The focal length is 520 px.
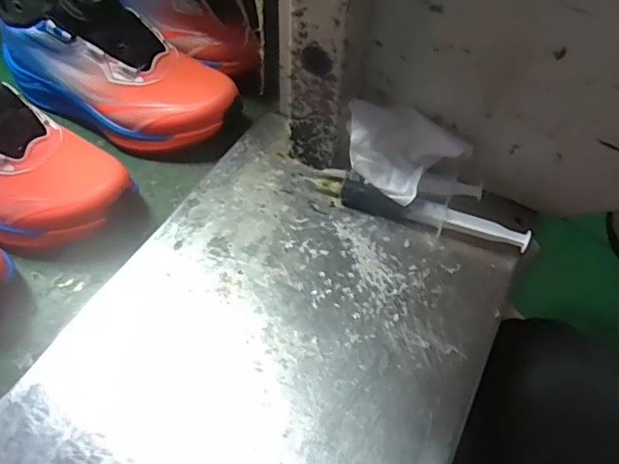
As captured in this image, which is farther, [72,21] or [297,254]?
[72,21]

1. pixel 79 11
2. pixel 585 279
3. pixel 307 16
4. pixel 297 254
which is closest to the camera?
pixel 307 16

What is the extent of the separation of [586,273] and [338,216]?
106.1cm

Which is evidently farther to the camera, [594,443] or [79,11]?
[79,11]

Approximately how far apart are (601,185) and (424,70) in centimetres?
14.0

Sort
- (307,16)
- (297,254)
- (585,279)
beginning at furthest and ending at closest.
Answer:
(585,279), (297,254), (307,16)

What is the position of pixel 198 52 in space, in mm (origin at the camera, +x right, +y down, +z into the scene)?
(-104, -168, 484)

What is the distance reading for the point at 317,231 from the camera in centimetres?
37.2

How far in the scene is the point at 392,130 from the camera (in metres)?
0.38

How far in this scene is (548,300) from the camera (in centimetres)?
122.8

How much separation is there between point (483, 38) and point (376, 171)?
107 mm

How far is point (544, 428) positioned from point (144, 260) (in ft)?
0.97

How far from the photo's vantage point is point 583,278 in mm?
1220

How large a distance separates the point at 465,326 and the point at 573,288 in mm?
1032

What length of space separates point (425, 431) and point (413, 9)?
25.3 centimetres

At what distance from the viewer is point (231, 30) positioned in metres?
0.47

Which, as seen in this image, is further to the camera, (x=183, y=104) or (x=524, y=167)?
(x=183, y=104)

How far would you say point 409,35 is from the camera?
338 mm

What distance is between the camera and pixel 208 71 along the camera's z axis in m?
0.43

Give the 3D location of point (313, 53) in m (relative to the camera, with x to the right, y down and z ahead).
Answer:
(0.002, -0.116, 0.334)

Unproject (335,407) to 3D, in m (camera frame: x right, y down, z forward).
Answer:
(0.015, 0.101, 0.297)

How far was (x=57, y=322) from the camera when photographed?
0.36 metres

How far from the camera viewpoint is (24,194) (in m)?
0.37
